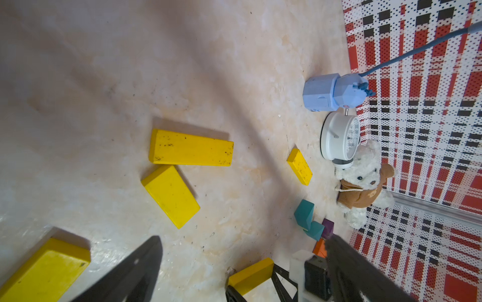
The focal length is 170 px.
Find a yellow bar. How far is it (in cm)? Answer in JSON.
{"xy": [176, 148], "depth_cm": 16.5}
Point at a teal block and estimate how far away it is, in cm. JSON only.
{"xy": [303, 213], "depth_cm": 37.1}
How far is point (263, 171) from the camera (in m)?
0.285
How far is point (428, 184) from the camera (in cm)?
68.2
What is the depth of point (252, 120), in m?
0.250
